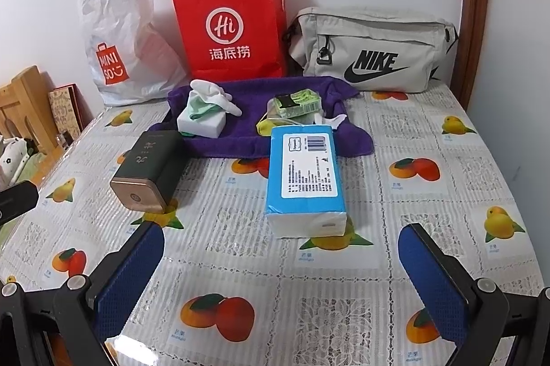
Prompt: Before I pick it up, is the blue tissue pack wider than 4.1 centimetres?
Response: Yes

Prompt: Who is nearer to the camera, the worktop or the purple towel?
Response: The worktop

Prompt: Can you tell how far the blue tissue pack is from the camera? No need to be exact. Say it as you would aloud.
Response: Thirty-three centimetres

